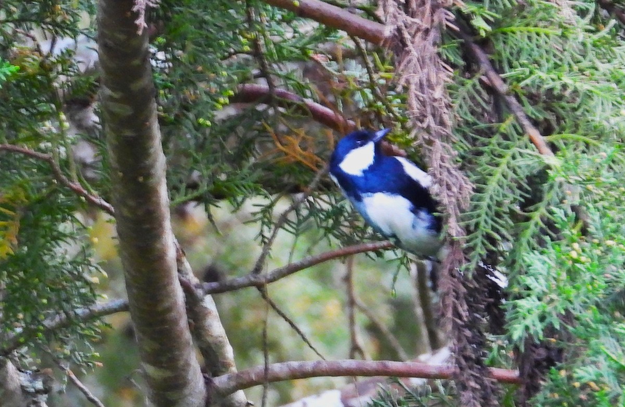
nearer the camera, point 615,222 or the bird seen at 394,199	point 615,222
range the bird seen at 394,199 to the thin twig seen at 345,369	0.09 meters
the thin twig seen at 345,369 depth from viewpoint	0.47 meters
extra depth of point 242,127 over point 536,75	0.14 meters
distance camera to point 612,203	0.38 meters
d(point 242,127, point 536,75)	0.19 meters
